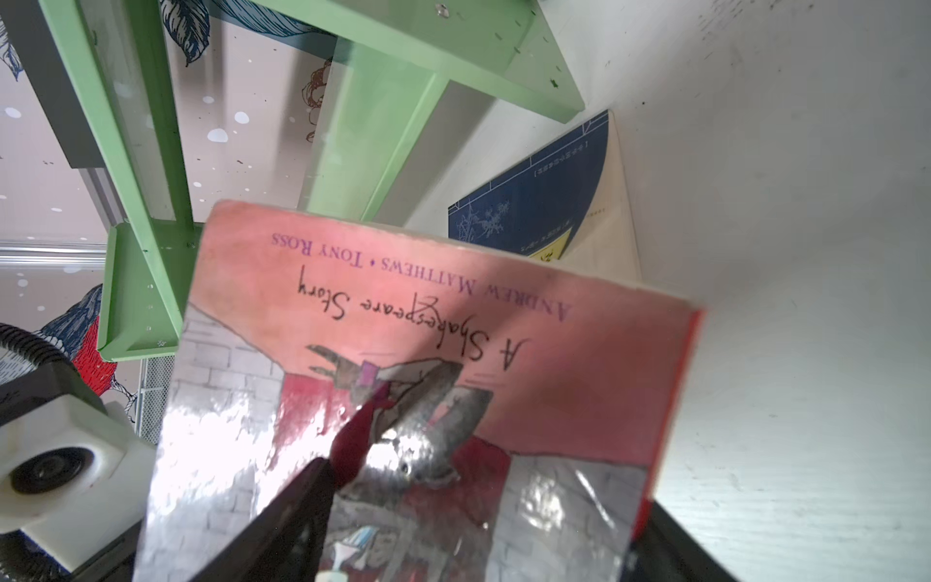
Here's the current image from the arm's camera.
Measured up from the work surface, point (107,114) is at two hundred sixty-nine millimetres.
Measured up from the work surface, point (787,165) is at zero millimetres.
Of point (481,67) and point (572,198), point (481,67) is higher.
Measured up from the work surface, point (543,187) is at sixteen millimetres.
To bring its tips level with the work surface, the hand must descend one hundred sixty-nine millimetres.
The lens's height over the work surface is two hundred twenty-four millimetres.
